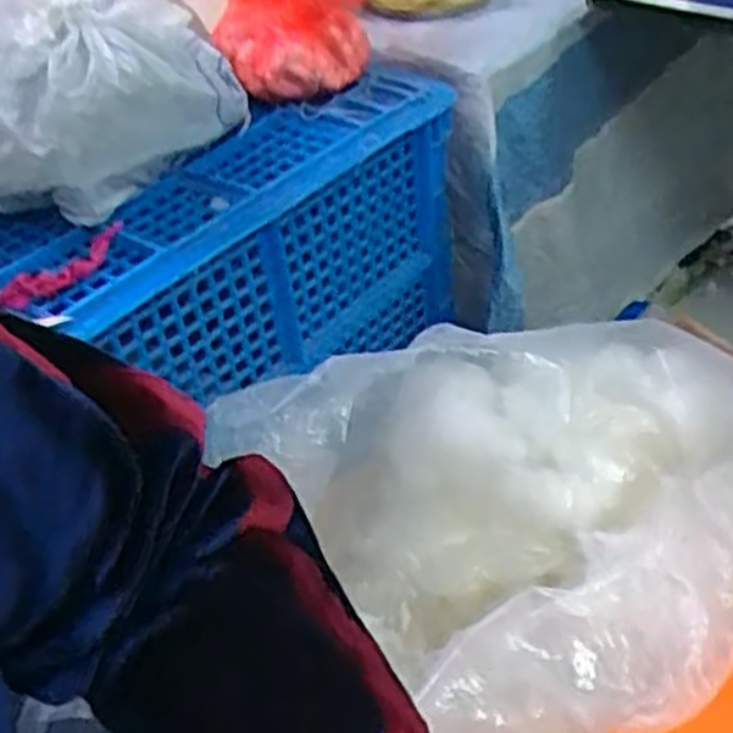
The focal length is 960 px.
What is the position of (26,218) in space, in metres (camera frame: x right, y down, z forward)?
(-0.232, -0.101, 0.655)

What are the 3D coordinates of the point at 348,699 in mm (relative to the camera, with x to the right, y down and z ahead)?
(-6, 110, 320)

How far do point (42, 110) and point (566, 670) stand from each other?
479 millimetres

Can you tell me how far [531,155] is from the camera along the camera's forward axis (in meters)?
0.882

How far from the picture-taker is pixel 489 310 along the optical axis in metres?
0.893

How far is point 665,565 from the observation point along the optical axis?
24.13 inches

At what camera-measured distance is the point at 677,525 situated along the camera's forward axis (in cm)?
62.1

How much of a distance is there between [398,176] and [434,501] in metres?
0.264

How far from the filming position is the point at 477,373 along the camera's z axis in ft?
2.301

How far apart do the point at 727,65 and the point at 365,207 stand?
49.1 centimetres

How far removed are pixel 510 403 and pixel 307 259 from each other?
18.7 cm

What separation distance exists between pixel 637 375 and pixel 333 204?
11.14 inches

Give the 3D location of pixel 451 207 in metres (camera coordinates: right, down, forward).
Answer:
(0.076, -0.141, 0.847)

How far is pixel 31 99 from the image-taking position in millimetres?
614

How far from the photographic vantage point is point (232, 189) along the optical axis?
699mm

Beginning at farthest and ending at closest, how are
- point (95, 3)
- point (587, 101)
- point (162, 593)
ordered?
point (587, 101), point (95, 3), point (162, 593)

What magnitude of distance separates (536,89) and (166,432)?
1.924 feet

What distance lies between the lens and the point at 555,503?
71.9cm

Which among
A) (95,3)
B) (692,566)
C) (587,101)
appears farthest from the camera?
(587,101)

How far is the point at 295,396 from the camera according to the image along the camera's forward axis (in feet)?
2.099

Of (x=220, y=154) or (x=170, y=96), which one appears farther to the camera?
(x=220, y=154)

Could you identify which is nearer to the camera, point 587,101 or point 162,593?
point 162,593
